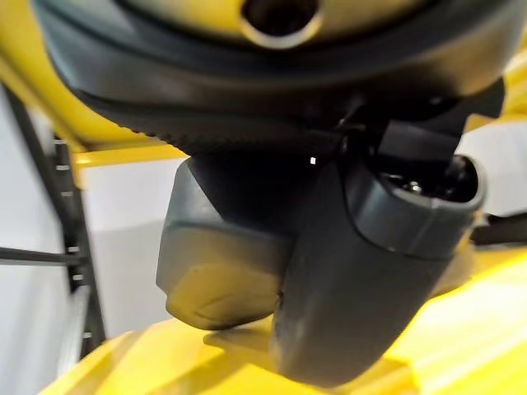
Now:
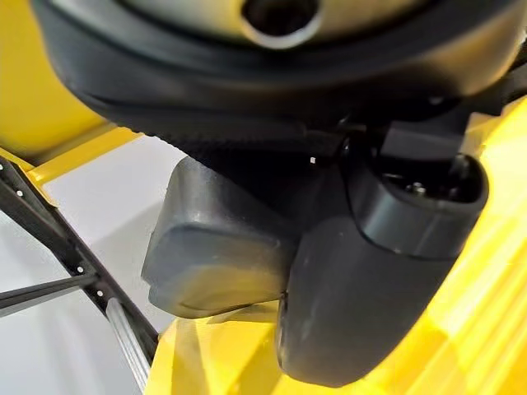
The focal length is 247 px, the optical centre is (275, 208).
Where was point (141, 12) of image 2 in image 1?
on the gripper
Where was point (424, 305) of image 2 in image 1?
on the gripper
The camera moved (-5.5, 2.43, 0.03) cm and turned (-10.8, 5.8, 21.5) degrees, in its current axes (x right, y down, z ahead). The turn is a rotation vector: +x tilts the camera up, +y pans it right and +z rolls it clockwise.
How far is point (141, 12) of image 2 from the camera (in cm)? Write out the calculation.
Match in image 1: it moves with the camera, so can't triangulate
Depth ≈ 4.4 cm
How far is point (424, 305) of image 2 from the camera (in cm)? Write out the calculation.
Match in image 1: it moves with the camera, so can't triangulate
Depth ≈ 7.0 cm
